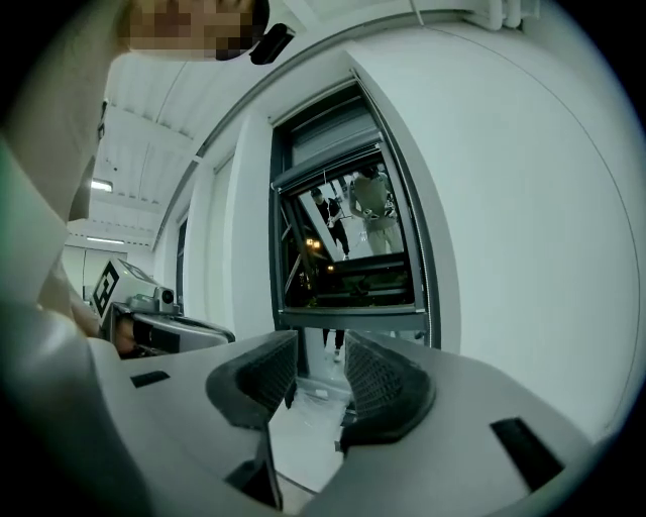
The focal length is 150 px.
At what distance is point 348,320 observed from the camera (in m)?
0.630

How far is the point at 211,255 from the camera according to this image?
120.0 cm

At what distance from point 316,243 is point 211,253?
95.2cm

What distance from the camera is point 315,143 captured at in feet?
3.705

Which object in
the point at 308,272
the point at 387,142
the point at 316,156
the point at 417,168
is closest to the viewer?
the point at 417,168

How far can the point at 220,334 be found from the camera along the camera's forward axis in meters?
0.123

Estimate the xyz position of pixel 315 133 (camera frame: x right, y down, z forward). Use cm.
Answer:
(-4.9, -108.9, 113.6)

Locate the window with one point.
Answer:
(348, 243)

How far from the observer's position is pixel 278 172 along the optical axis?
1.027m

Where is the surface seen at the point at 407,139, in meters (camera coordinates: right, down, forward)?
(0.276, -0.375, 0.380)

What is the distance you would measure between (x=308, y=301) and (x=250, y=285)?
0.463m

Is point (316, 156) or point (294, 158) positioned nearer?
point (316, 156)

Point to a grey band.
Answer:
(328,126)

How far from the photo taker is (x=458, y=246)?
248 millimetres

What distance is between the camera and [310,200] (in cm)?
123.2

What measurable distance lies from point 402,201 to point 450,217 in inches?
13.28

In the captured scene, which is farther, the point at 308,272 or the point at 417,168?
the point at 308,272

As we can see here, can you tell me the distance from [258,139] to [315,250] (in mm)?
946

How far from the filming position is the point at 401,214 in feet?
1.828
